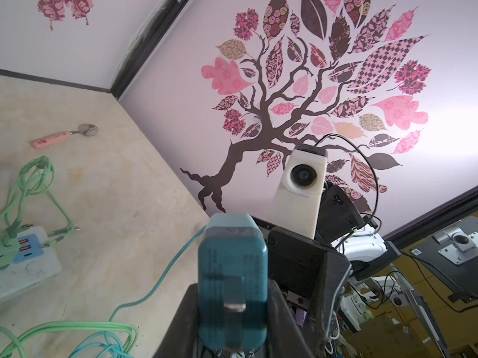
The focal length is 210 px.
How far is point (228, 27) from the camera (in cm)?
71.1
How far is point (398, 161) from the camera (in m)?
0.670
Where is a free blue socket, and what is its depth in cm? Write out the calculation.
Location: (236, 274)
Endpoints: (198, 282), (267, 282)
Size in the image = 267 - 198 = 69 px
True size ~ 2.5 cm
Depth = focal length * true size / size in the image = 210 * 2.5 / 69 = 7.6 cm
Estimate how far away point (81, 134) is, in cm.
54.6
